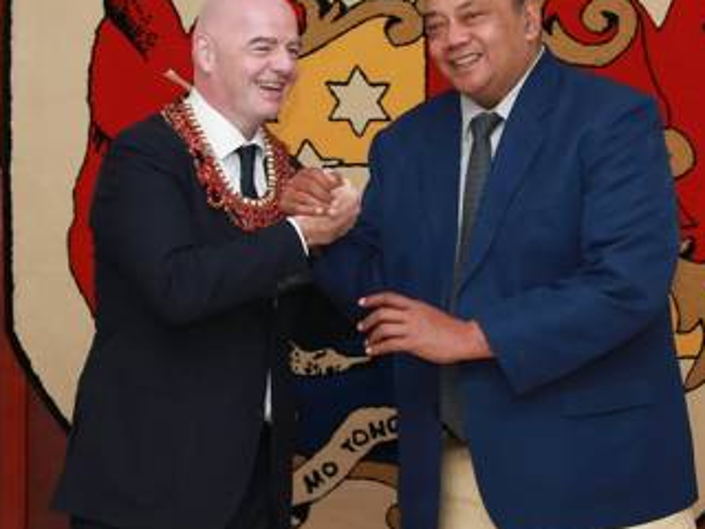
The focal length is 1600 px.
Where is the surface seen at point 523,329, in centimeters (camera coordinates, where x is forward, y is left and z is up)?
(220, -24, -9)

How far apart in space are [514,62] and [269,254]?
1.60ft

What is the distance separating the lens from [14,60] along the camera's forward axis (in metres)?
3.21

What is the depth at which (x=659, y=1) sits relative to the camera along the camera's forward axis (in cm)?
321

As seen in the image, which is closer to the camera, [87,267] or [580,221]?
[580,221]

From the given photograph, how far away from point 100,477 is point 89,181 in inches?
42.2

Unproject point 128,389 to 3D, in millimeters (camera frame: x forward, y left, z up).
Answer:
(2279, 318, -177)

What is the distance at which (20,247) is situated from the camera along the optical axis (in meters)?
3.21

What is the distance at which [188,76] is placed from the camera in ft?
10.8

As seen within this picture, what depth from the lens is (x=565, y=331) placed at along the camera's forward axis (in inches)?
86.4

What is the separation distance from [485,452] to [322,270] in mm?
400

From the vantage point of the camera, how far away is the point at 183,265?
7.18 feet

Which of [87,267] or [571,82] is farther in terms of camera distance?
[87,267]

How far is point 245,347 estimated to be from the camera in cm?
234

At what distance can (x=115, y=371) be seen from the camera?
230 centimetres

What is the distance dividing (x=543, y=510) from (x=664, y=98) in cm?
123

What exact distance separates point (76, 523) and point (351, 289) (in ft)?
1.79

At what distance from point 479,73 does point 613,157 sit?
243mm

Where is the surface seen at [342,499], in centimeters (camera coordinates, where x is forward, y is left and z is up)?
(320, 2, -47)

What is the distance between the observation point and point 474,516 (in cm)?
233
